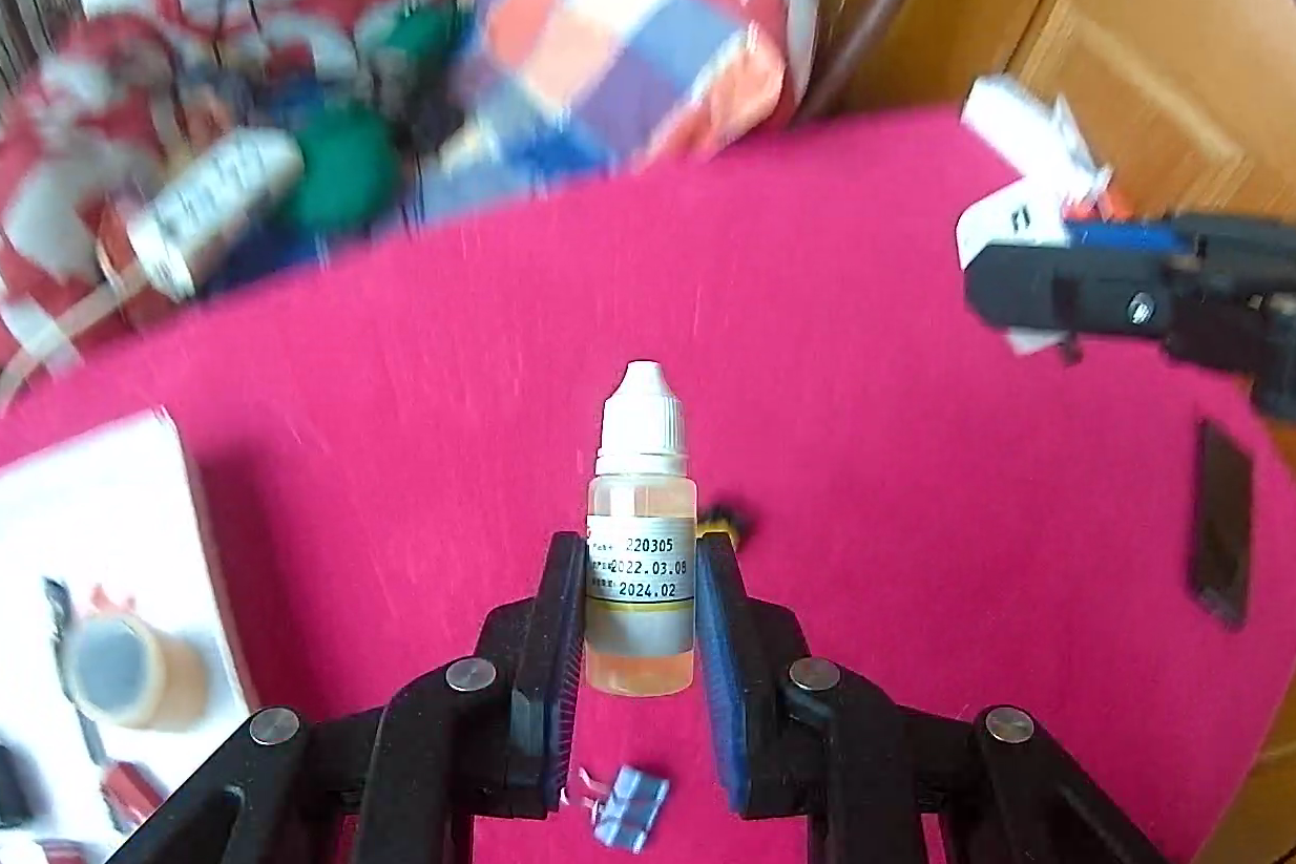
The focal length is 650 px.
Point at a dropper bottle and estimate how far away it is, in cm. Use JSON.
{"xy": [641, 542], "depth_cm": 10.8}
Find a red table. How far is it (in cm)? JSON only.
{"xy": [854, 385], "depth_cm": 33.0}
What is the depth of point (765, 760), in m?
0.07
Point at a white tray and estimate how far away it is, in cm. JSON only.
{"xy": [151, 490], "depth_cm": 24.9}
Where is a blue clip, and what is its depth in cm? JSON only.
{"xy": [629, 806], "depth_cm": 21.6}
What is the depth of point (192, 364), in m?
0.29
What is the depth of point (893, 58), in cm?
60.9
